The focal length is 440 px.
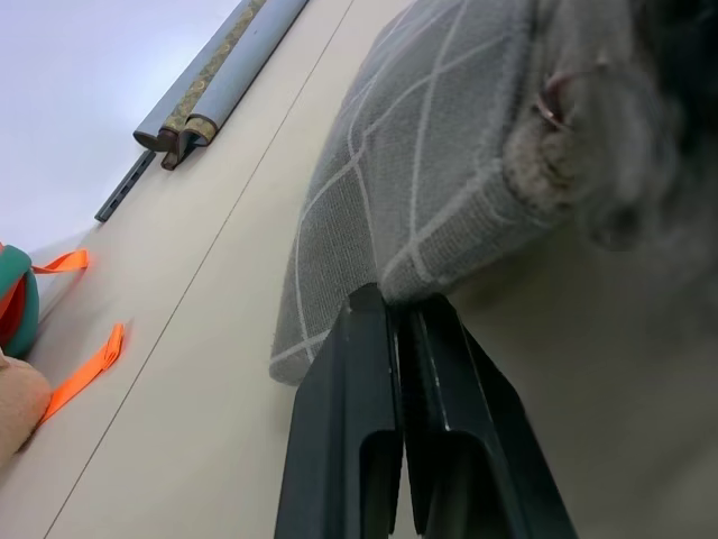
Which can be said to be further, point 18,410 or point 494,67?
point 18,410

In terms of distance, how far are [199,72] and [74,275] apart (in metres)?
0.263

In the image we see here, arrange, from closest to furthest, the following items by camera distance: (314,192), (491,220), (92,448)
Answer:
1. (491,220)
2. (314,192)
3. (92,448)

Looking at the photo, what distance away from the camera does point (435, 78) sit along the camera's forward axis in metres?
0.078

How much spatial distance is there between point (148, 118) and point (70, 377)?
30.6cm

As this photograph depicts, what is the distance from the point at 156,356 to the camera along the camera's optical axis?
262 mm

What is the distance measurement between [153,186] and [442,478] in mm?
491

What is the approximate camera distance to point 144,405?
239 millimetres

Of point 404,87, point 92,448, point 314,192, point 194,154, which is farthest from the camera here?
point 194,154

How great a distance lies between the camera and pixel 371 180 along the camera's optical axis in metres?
0.100

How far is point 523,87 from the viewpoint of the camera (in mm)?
61

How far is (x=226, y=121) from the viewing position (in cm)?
44.3

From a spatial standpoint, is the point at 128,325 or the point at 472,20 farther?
the point at 128,325

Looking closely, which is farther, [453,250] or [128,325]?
[128,325]

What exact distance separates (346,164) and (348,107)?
0.027 m

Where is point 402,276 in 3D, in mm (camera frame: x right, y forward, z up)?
(8, 76, -1)

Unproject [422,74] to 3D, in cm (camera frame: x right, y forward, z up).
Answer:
(1.3, 8.3, 3.7)

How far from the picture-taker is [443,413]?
6.1cm

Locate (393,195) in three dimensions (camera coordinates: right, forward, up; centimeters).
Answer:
(0.7, 8.5, 1.4)

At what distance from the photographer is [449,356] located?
0.066 meters

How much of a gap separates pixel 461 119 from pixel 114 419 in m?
0.265

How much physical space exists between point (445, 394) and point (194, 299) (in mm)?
239

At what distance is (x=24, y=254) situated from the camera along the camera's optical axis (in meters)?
0.403
